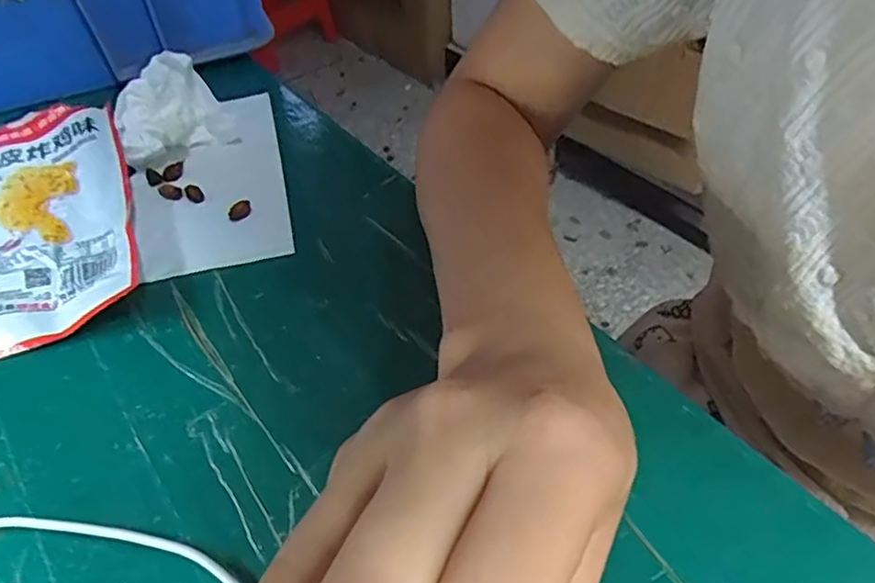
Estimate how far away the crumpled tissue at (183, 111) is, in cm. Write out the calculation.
Endpoints: (128, 164), (231, 119)
Real size: about 6.8 cm
Apparent size = sqrt((231 - 128)^2 + (164 - 119)^2) = 112 px
Focal length: about 630 px
Depth = focal length * real size / apparent size = 630 * 6.8 / 112 = 38.2 cm
